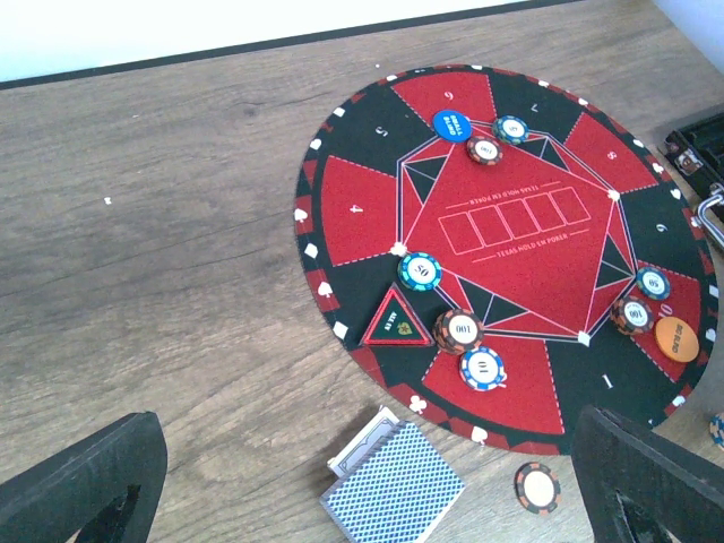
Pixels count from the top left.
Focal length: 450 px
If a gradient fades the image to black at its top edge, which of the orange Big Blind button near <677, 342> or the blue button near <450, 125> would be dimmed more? the blue button
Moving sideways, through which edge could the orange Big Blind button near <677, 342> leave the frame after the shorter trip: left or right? right
